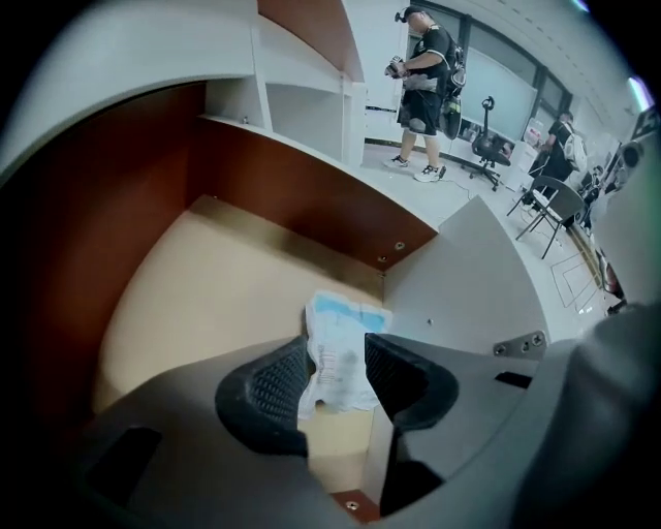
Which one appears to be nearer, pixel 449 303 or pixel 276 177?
pixel 449 303

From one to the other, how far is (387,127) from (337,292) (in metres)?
2.796

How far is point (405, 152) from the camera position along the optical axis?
4.638 feet

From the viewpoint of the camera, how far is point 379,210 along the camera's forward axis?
0.152 metres

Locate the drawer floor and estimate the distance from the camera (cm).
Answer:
(217, 279), 13.4 cm

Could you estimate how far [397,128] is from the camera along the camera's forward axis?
1833 millimetres

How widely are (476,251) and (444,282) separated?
39 millimetres

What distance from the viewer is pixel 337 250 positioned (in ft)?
0.698

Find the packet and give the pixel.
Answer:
(343, 335)

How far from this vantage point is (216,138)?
0.108 metres

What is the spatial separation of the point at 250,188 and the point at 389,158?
206.3 centimetres

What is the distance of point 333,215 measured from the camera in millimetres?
170

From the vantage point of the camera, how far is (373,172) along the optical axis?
1.376m

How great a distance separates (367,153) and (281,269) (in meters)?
2.142

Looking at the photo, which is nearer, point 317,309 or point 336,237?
point 317,309

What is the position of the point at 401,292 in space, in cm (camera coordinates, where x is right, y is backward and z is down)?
(8.3, -17.5, 3.7)

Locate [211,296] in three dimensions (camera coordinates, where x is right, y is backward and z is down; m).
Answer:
(-0.114, -0.124, 0.032)

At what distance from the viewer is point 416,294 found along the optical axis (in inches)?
5.92

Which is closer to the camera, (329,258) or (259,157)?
(259,157)
